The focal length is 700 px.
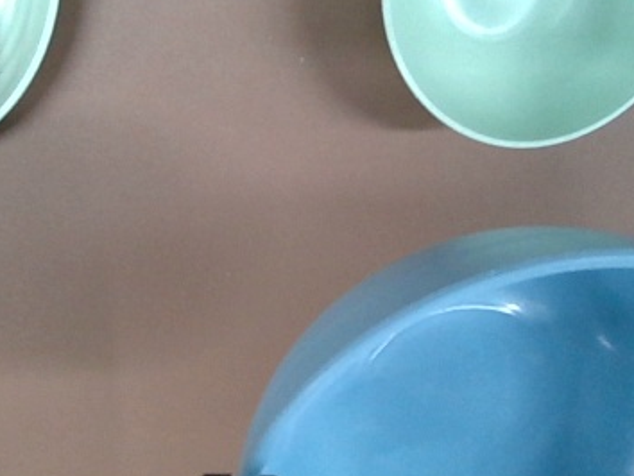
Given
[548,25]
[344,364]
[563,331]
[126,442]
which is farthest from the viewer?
[126,442]

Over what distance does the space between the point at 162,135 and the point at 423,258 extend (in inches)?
9.01

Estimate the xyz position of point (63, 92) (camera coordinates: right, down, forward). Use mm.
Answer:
(-122, -70, 331)

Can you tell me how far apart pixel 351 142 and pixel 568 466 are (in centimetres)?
20.7

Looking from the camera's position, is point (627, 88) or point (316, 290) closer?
point (627, 88)

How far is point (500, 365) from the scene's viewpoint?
0.192m

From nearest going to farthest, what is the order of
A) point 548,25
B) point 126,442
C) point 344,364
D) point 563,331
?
point 344,364
point 563,331
point 548,25
point 126,442

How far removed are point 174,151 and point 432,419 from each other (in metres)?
0.209

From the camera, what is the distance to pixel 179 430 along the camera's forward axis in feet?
1.332

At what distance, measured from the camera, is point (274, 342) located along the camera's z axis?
39.4cm

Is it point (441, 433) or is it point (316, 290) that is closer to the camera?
point (441, 433)

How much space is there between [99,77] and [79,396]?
0.181 meters

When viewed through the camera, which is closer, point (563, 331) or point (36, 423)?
point (563, 331)

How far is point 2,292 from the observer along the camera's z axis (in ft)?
1.189

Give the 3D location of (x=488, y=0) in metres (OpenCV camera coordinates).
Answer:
(0.079, -0.110, 0.332)

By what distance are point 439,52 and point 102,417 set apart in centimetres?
27.2

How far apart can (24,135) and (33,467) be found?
0.203 m

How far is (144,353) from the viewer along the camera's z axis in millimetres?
385

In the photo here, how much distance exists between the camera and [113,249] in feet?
1.187

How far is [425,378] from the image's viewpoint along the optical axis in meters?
0.191

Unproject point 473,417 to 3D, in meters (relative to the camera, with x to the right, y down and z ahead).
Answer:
(0.044, 0.051, 0.195)

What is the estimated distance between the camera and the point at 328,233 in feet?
1.230

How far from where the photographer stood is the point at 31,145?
1.109 feet
